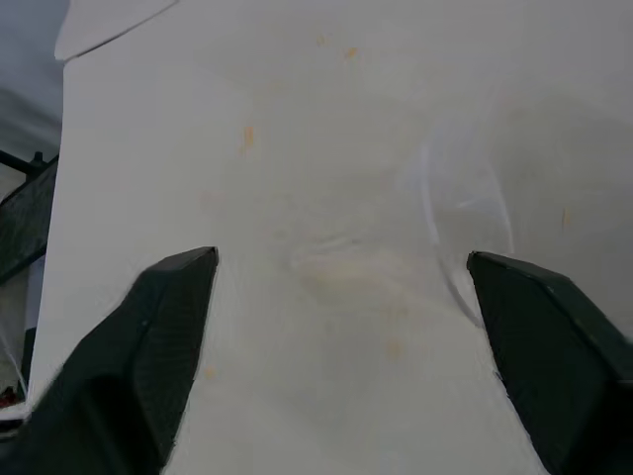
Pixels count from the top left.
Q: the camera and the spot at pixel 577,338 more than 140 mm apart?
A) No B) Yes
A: A
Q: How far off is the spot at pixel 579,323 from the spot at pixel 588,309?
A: 6 mm
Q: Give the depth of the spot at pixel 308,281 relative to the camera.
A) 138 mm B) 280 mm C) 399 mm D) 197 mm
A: D
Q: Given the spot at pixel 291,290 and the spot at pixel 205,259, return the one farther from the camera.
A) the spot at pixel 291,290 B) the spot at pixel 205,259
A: A
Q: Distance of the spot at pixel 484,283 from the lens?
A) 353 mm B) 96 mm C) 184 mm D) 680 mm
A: B
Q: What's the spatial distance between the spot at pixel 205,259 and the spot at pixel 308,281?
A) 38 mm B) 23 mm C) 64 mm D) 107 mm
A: D
